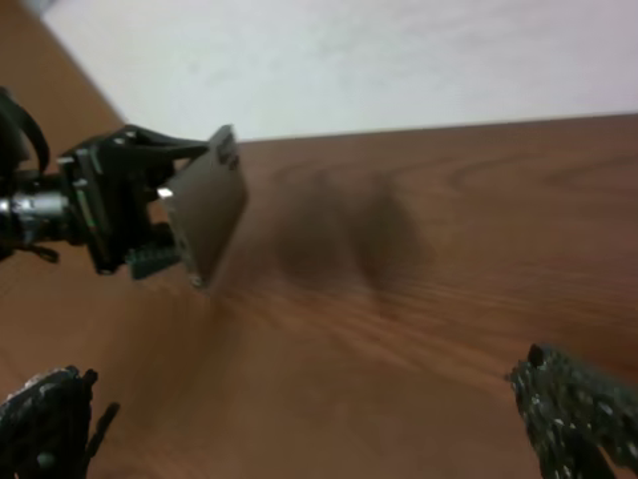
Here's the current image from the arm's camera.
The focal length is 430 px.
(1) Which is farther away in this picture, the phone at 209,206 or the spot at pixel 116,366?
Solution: the spot at pixel 116,366
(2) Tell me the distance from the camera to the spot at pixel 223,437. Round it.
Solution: 0.41m
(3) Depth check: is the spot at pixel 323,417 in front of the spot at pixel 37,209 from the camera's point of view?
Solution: no
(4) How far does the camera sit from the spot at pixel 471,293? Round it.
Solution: 0.41m
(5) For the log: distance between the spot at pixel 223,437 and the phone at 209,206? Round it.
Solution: 0.23m
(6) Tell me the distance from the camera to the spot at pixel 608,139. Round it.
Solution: 0.46m
